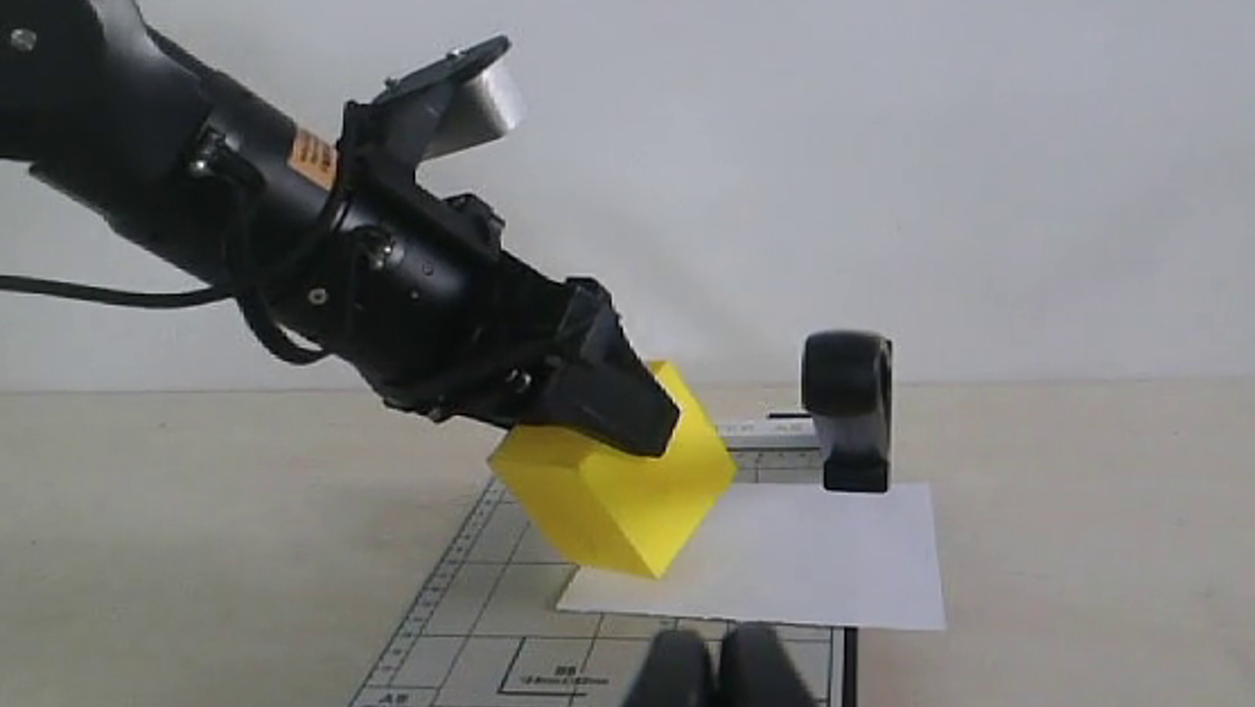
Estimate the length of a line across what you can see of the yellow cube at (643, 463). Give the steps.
Actual size ≈ 8.1 cm
Endpoints: (544, 532), (709, 418)
Apparent size = sqrt((709 - 544)^2 + (532 - 418)^2) = 201 px
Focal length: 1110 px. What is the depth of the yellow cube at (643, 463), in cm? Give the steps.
Distance from the camera = focal length * actual size / apparent size = 1110 * 8.1 / 201 = 44.7 cm
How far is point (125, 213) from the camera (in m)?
0.32
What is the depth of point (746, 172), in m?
0.65
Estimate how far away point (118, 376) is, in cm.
77.5
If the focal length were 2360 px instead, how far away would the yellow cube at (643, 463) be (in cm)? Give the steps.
Distance from the camera = focal length * actual size / apparent size = 2360 * 8.1 / 201 = 95.1 cm
